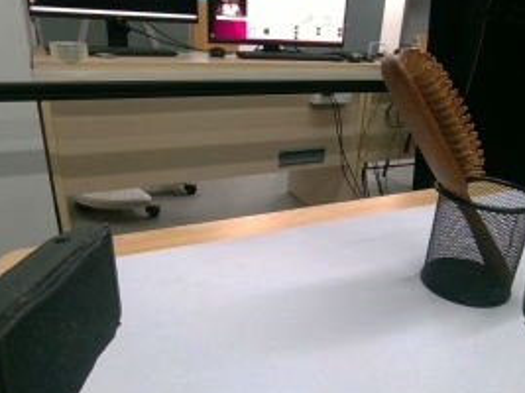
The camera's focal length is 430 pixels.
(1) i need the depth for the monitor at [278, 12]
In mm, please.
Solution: Somewhere near 1782 millimeters.
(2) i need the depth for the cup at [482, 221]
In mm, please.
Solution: Somewhere near 354 millimeters.
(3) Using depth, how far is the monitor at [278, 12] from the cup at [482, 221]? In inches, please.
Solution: Approximately 65.6 inches.
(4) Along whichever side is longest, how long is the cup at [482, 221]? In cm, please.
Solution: 12.4 centimeters, roughly.
